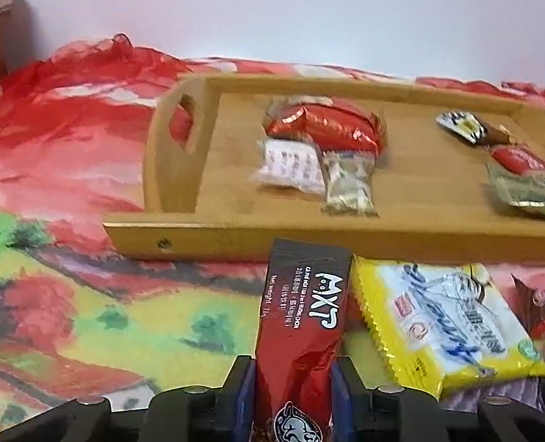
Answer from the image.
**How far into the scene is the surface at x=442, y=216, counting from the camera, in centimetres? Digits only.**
28.8

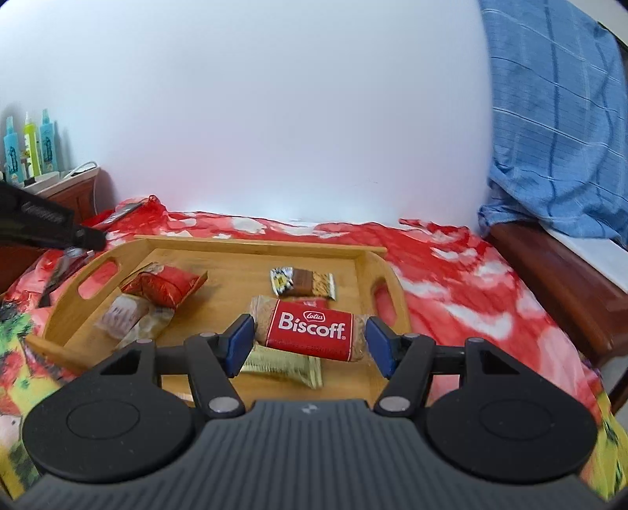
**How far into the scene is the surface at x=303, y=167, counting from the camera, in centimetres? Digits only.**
59.9

